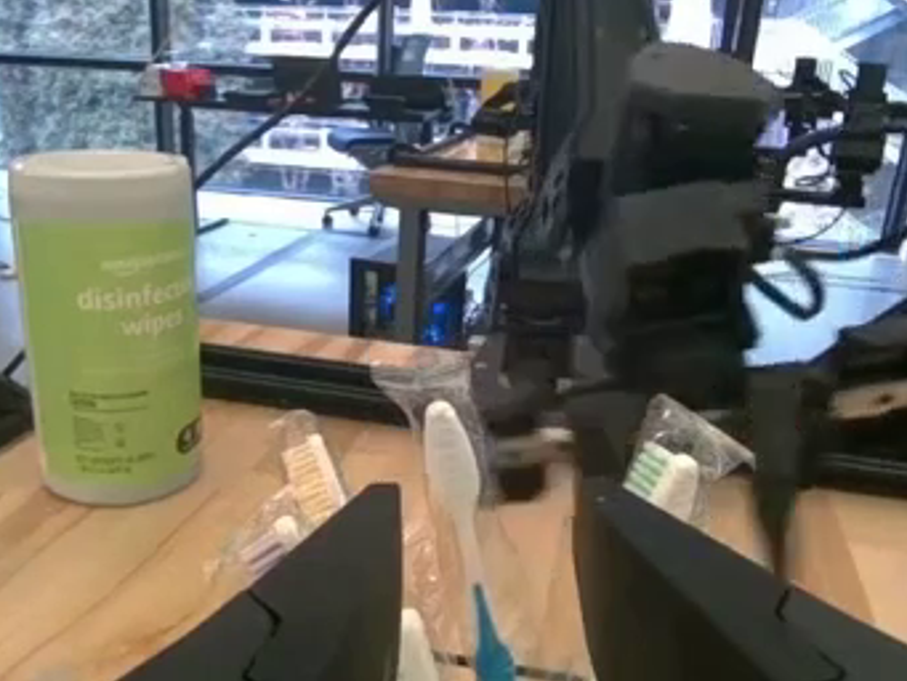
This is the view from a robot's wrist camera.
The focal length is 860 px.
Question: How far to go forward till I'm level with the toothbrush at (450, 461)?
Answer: 11.8cm

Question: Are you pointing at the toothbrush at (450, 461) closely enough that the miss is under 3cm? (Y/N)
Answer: N

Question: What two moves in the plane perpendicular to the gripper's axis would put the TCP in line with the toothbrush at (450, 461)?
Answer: 0.1cm left and 5.1cm down

